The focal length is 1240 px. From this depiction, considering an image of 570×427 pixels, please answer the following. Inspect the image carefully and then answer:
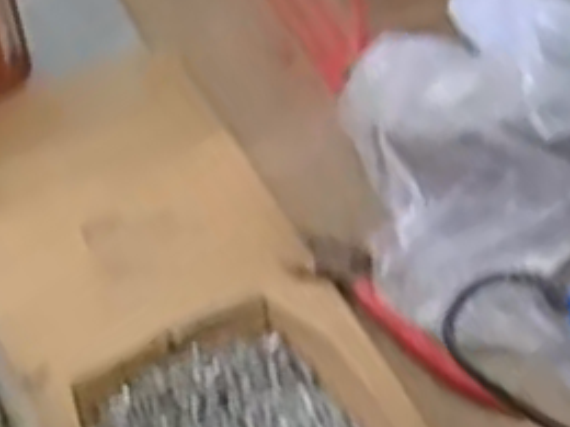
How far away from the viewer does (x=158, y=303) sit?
626 millimetres

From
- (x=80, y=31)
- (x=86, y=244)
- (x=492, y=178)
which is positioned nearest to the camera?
(x=492, y=178)

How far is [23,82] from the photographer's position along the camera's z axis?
0.785 meters

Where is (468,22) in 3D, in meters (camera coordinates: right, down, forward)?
(0.092, -0.096, 0.624)

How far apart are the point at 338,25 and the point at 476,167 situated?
0.154 meters

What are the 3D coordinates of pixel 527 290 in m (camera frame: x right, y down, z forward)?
(0.116, 0.037, 0.596)

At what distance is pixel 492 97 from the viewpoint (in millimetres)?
582

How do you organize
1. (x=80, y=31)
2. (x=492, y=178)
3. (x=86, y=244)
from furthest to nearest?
1. (x=80, y=31)
2. (x=86, y=244)
3. (x=492, y=178)

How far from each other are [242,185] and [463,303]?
15.6 centimetres

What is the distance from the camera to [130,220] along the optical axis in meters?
0.675

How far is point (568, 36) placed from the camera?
0.605 meters

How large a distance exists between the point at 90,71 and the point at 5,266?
188mm

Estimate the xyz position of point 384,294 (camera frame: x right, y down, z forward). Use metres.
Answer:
(0.047, 0.038, 0.589)

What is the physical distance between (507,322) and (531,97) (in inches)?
4.18

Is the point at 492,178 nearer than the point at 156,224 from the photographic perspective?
Yes

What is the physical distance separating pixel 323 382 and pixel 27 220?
22.6 cm

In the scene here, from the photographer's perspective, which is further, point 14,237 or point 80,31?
point 80,31

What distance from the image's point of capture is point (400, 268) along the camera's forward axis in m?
0.589

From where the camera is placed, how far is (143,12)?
0.855 m

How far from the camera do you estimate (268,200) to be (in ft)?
2.214

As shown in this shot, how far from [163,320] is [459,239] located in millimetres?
150

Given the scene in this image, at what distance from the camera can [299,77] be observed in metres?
0.792
